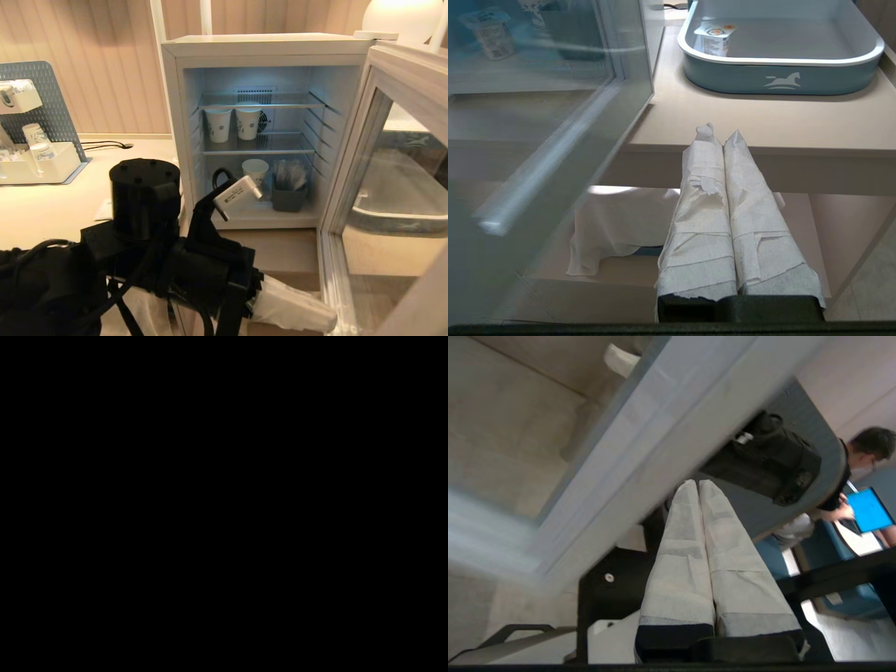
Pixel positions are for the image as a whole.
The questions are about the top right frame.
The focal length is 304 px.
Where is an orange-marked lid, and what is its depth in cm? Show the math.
Pixel: (715, 40)
Edge pixels: (693, 33), (727, 40)
Span in pixels = √((727 - 693)² + (40 - 33)²) = 35 px
True span ≈ 5.9 cm
Depth = focal length × true span / span in pixels = 304 × 5.9 / 35 = 51.2 cm
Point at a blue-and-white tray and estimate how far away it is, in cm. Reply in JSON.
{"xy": [782, 78], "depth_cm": 46.8}
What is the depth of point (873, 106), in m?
0.455
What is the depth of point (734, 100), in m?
0.484
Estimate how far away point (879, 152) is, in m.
0.396
